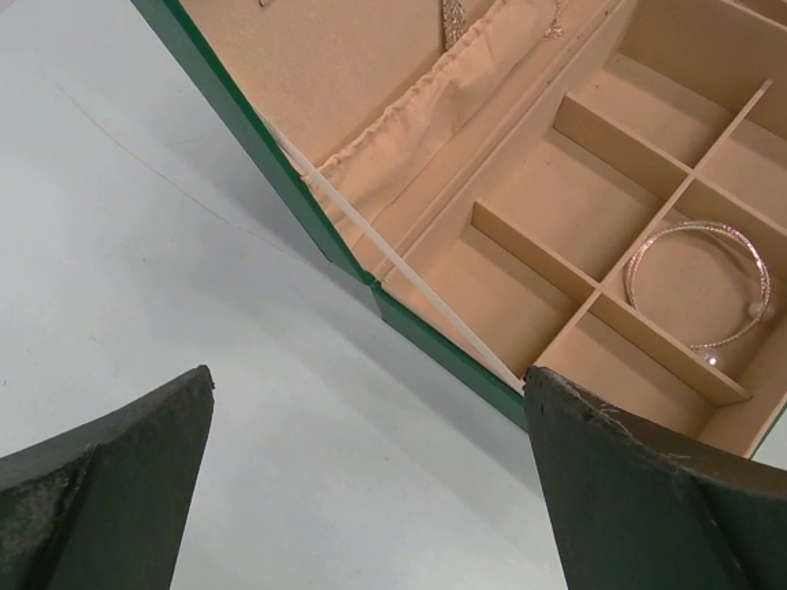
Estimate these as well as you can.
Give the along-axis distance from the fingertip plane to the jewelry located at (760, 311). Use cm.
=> approximately 9.3 centimeters
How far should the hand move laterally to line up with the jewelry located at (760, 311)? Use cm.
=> 20.1 centimeters to the right
